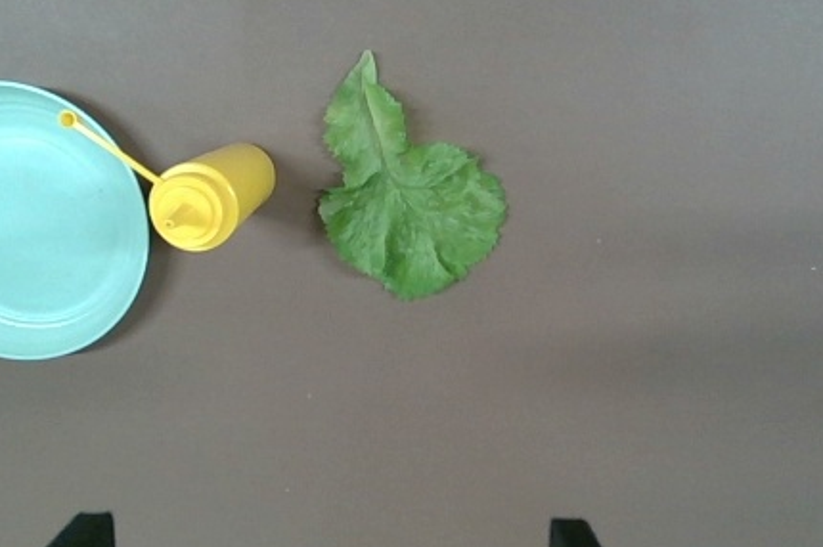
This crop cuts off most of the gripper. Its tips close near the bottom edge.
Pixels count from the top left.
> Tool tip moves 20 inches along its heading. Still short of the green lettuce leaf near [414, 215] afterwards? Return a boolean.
False
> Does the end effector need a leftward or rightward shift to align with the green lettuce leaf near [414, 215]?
Right.
